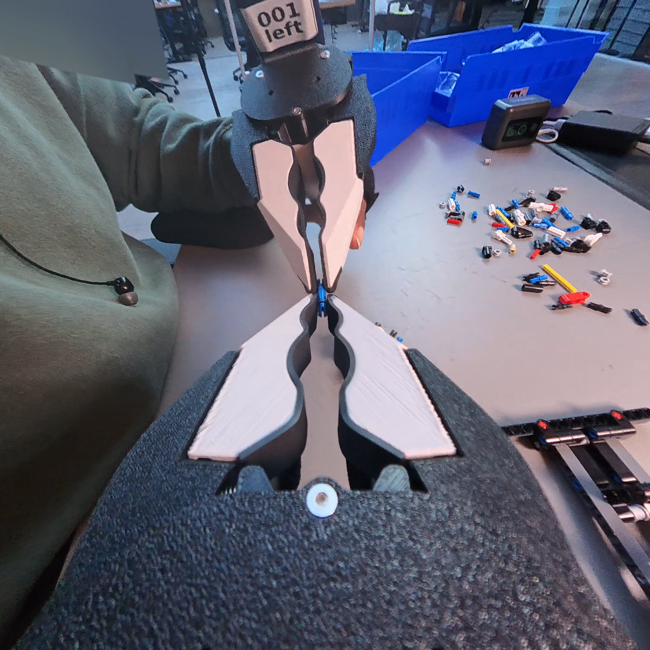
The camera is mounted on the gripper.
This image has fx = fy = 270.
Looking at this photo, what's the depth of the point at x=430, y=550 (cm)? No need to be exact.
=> Maybe 5 cm.
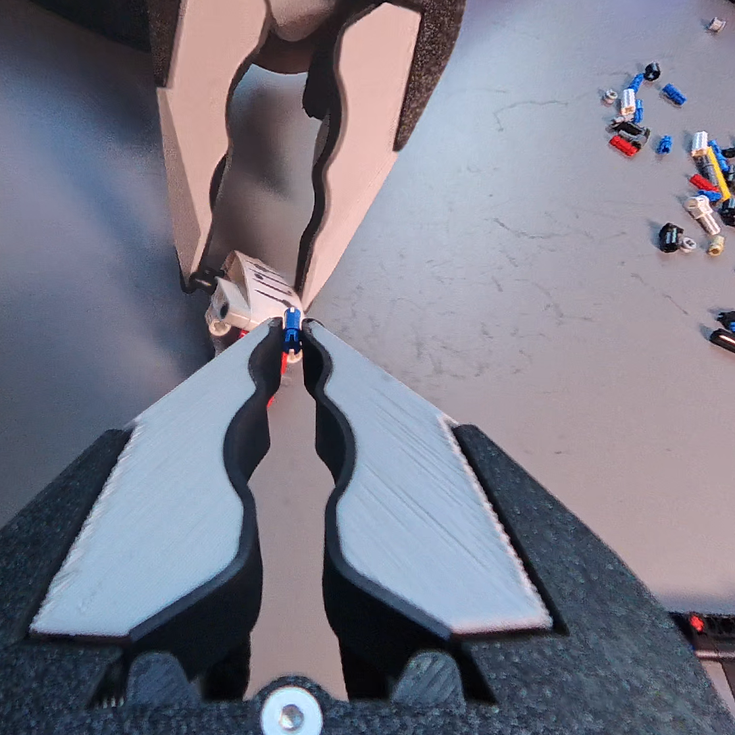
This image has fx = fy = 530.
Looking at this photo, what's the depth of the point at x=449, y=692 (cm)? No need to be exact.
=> Maybe 6 cm.
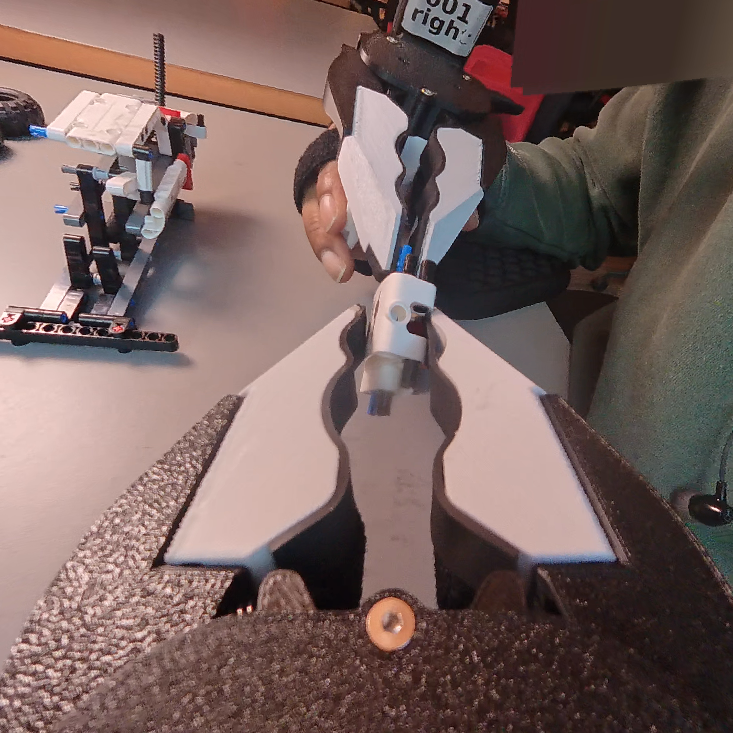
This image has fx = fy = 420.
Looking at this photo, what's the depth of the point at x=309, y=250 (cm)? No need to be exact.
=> Maybe 35 cm.
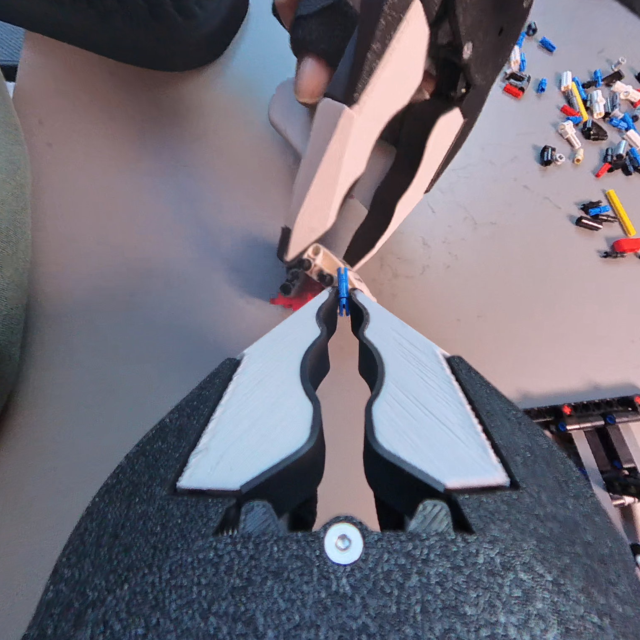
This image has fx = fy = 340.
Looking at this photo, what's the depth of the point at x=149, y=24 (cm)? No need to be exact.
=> Maybe 23 cm.
